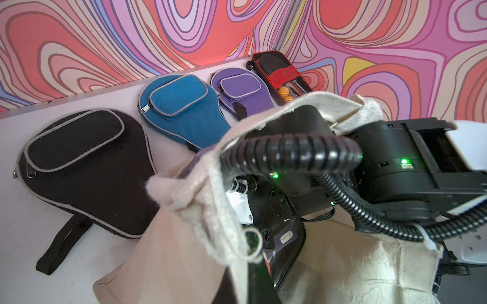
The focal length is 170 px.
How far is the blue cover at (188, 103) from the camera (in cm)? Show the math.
True size: about 17.6 cm
Edges: (167, 136), (204, 82)
Size in pixels = sqrt((204 - 167)^2 + (136 - 82)^2) = 65 px
Distance = focal length * true size / size in pixels = 170 * 17.6 / 65 = 46.0 cm
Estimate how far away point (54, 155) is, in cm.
29.9
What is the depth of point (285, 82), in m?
0.612
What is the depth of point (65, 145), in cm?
31.0
